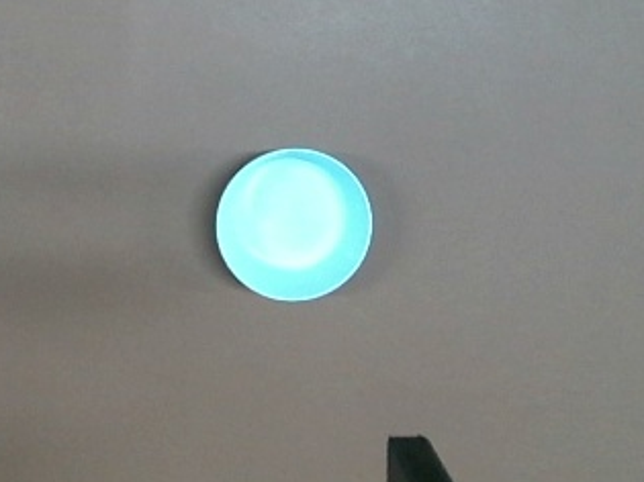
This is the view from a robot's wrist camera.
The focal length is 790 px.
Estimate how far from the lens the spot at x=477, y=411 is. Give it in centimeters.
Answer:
~71.3 centimeters
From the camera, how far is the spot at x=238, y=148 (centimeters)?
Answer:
~63.8 centimeters
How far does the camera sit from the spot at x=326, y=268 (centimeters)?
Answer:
~64.8 centimeters
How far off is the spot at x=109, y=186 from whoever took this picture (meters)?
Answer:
~0.631 meters
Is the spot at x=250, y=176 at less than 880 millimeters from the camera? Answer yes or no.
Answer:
yes
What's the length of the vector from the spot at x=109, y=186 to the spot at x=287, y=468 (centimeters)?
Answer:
~28.7 centimeters
